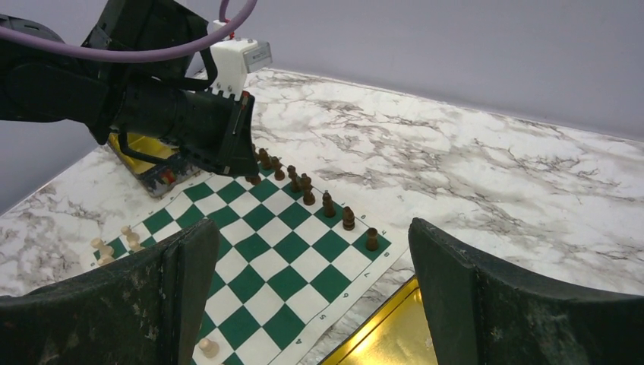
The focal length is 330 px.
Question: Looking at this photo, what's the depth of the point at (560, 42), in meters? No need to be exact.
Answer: 0.48 m

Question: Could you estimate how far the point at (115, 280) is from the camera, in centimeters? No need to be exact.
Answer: 8 cm

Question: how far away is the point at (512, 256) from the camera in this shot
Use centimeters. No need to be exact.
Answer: 40 cm

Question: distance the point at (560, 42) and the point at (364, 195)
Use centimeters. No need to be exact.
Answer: 36 cm

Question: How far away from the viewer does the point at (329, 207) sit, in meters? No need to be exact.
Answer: 0.45 m

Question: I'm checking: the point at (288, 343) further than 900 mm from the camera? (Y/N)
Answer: N

